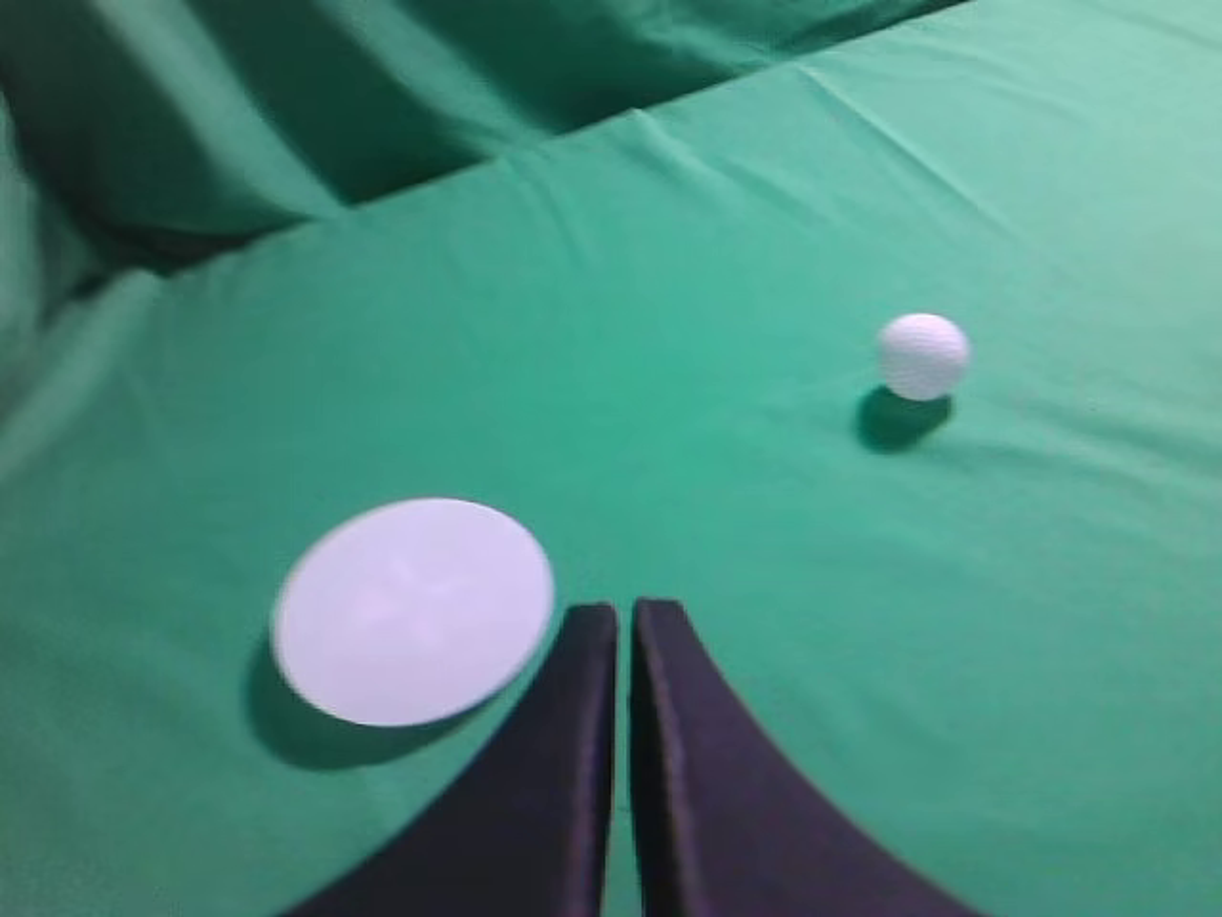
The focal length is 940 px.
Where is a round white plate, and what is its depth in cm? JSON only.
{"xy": [413, 612], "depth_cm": 40.6}
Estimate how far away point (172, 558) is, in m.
0.473
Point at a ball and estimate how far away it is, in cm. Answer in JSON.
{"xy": [923, 348], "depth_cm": 41.7}
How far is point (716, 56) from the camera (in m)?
0.747
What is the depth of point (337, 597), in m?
0.414
